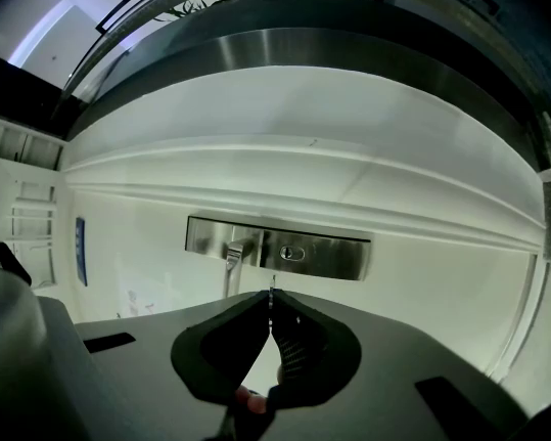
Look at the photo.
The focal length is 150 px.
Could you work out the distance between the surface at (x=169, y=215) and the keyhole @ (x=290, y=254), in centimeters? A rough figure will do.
About 26 centimeters apart.
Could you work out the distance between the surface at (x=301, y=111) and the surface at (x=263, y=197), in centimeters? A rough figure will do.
About 15 centimeters apart.
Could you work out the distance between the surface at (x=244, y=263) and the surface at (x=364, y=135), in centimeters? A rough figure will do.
About 27 centimeters apart.
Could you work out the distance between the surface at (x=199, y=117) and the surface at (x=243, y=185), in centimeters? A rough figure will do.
About 17 centimeters apart.
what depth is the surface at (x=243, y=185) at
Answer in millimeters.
Depth: 219 millimeters.
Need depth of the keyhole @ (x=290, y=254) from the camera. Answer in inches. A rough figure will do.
Its depth is about 9 inches.
